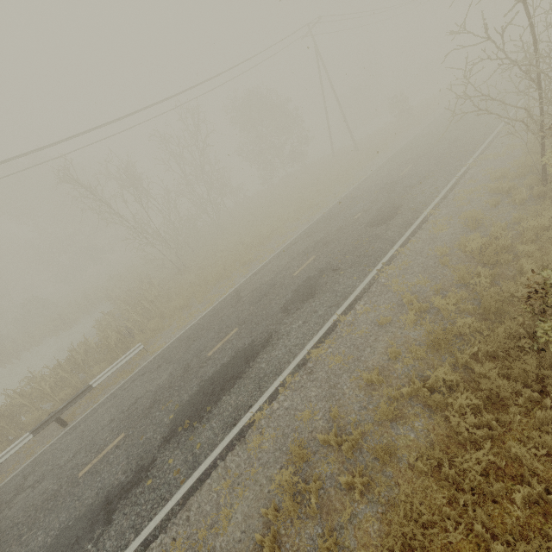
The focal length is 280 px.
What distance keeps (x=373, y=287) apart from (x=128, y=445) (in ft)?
31.0

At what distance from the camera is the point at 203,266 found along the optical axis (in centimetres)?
2108

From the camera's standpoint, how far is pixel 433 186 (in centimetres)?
1377

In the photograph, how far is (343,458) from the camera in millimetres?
5695

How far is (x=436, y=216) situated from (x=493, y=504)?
402 inches

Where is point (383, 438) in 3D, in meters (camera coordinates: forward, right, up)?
(5.67, 2.21, -3.34)

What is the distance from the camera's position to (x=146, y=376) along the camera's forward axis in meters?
11.6

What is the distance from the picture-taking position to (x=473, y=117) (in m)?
19.8

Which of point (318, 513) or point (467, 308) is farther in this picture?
point (467, 308)

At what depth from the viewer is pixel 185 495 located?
6512 millimetres

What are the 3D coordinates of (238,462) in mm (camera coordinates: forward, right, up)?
(6695, -910, -4530)

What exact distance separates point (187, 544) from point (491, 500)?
5.75 meters

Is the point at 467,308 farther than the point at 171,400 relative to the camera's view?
No

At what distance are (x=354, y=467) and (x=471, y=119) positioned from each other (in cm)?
2415

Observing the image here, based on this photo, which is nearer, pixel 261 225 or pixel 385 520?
pixel 385 520

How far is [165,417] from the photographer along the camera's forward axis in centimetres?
883

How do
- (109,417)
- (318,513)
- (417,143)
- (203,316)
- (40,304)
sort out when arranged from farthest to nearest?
(40,304) → (417,143) → (203,316) → (109,417) → (318,513)

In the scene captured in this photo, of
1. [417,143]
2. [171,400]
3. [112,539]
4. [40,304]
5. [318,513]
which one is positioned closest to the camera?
[318,513]

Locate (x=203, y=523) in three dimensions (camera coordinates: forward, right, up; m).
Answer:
(5.91, -1.54, -5.31)

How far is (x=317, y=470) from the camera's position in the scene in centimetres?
573
